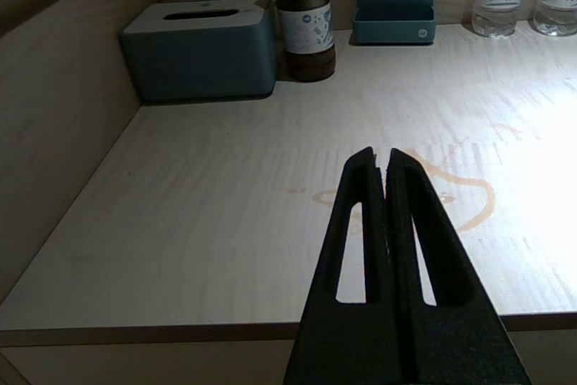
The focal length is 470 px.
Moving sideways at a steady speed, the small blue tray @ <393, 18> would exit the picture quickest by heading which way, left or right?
Right

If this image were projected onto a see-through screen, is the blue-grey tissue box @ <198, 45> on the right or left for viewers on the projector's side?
Left

